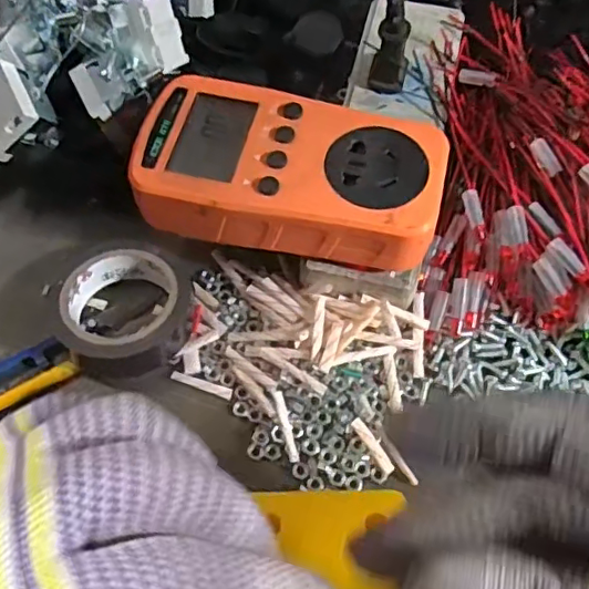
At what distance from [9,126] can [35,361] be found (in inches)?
4.15

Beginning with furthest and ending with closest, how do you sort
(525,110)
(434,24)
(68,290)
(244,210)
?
(434,24)
(525,110)
(68,290)
(244,210)

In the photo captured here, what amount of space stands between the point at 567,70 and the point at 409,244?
0.528ft

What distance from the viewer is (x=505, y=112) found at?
30.6 cm

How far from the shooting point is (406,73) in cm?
32.1

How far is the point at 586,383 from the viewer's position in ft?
0.935

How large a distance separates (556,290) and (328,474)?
128 mm

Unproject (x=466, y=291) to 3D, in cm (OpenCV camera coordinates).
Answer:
(7.8, -0.1, 28.4)

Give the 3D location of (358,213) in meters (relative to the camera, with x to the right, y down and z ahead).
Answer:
(0.025, -0.032, 0.244)

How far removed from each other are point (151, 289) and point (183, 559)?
0.193m

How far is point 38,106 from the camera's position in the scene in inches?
11.15

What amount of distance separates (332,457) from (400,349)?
0.189 ft

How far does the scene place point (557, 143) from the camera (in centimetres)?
29.3

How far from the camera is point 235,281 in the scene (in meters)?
0.298

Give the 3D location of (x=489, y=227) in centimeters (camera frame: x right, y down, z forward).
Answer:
(9.1, -3.1, 29.2)

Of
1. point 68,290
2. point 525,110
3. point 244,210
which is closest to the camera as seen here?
point 244,210

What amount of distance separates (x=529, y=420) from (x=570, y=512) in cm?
2.6

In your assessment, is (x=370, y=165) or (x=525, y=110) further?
(x=525, y=110)

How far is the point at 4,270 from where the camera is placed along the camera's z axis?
0.302 m

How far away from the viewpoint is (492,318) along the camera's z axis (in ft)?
0.949

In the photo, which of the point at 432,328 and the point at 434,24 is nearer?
the point at 432,328

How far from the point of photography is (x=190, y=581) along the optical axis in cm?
12.3
